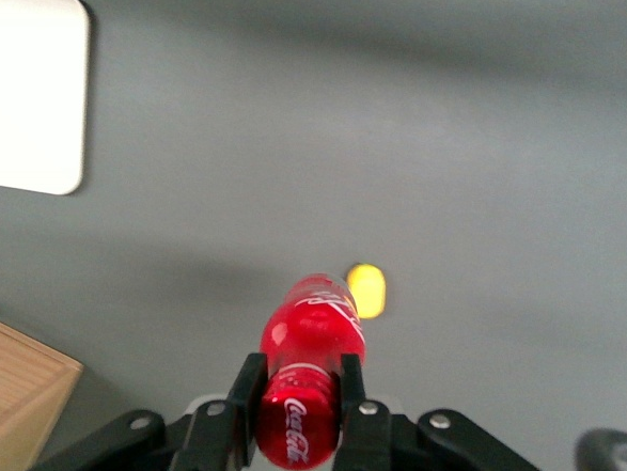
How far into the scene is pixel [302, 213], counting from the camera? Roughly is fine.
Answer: About 23 in.
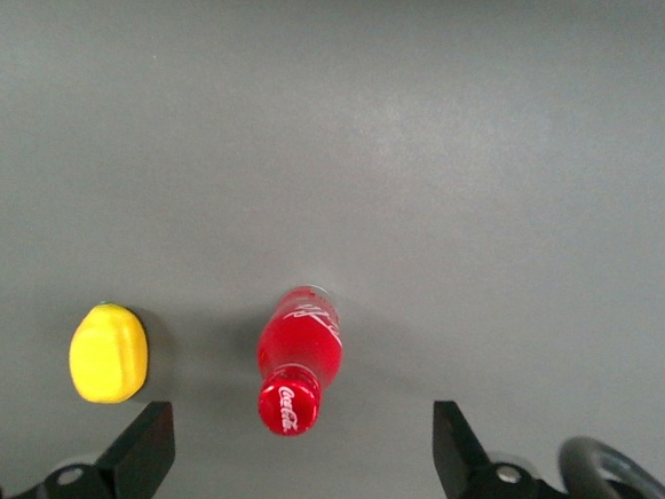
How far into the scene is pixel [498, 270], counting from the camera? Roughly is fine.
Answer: About 15 in.
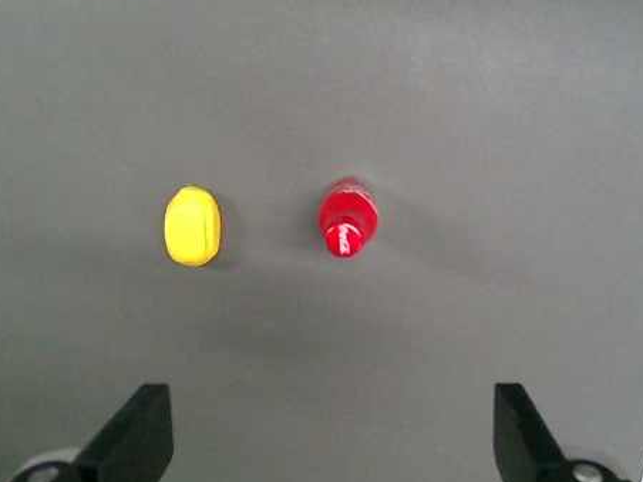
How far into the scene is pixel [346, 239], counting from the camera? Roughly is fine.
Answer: About 15 in.
